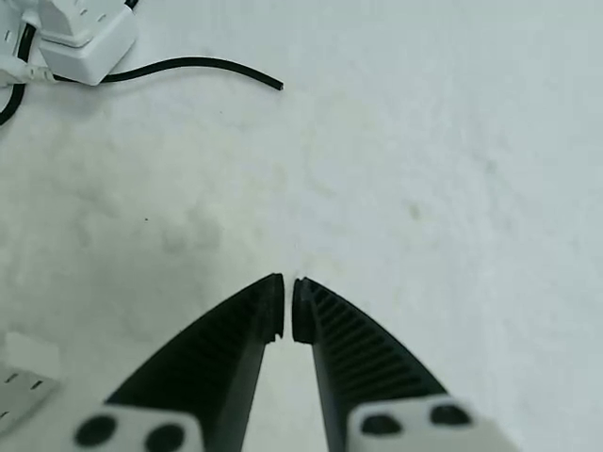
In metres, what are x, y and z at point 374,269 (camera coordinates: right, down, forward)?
(0.033, 0.022, 0.215)

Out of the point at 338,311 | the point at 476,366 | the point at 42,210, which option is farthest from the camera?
the point at 42,210

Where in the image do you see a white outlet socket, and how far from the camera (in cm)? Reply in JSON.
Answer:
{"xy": [81, 33], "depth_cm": 21.2}

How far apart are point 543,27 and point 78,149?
0.886 feet

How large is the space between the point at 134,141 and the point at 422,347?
0.616 feet

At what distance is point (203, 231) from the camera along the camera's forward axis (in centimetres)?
22.4

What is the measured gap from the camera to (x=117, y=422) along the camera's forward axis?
0.241ft

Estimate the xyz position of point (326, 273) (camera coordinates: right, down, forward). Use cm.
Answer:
(0.9, 2.4, 21.6)

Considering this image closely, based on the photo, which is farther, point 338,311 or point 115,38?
point 115,38

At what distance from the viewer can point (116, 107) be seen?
0.796 ft

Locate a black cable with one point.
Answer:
(190, 62)

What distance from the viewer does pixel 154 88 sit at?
0.801 feet

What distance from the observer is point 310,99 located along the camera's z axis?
0.238m

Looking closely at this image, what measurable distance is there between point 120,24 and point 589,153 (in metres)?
0.260

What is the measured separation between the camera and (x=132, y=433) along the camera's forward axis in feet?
0.234

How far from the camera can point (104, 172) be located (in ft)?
0.768

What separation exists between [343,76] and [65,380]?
21.5 cm

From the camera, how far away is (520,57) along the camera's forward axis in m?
0.237

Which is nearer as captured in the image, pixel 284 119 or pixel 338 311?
pixel 338 311
